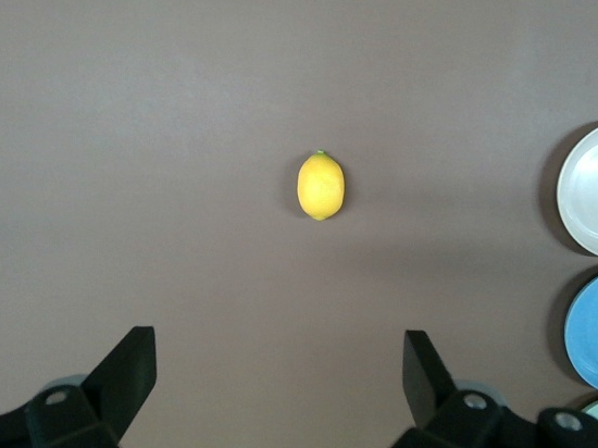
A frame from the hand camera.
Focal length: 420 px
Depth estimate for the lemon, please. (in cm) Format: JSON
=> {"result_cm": 54.3}
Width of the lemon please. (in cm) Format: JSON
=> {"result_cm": 7.5}
